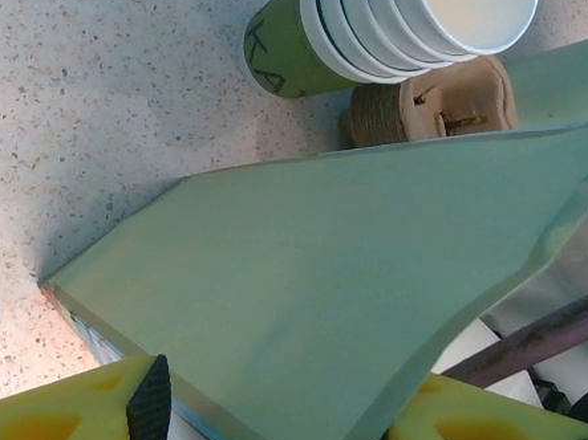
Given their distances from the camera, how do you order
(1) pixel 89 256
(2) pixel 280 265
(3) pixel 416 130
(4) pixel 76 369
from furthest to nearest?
(3) pixel 416 130 > (4) pixel 76 369 > (1) pixel 89 256 > (2) pixel 280 265

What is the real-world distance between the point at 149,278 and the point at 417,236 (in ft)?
0.342

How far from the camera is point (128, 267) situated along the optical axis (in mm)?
209

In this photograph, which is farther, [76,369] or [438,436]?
[76,369]

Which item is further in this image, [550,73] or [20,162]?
[550,73]

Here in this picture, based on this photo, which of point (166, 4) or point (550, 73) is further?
point (550, 73)

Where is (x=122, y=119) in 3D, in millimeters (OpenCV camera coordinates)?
(-107, -62, 311)

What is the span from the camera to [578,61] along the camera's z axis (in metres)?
0.432

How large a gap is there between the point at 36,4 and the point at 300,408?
0.294 m

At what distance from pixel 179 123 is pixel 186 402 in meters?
0.255

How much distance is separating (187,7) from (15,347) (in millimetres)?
237

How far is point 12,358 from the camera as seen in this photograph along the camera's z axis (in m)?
0.279

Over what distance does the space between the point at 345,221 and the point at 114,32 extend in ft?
0.789

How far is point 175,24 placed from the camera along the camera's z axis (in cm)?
33.0

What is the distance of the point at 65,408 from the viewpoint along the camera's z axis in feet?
0.224

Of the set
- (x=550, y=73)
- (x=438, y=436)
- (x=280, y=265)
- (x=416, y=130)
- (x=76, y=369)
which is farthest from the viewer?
(x=550, y=73)

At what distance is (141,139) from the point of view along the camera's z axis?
31.8cm

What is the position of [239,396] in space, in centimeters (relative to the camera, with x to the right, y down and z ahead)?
(-1.0, 3.3, 9.6)

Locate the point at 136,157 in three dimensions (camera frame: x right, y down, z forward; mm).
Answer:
(-99, -40, 316)

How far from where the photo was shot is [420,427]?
0.068 m

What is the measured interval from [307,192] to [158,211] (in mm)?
124

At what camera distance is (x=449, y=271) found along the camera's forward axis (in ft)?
0.325

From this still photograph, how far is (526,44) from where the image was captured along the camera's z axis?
21.11 inches
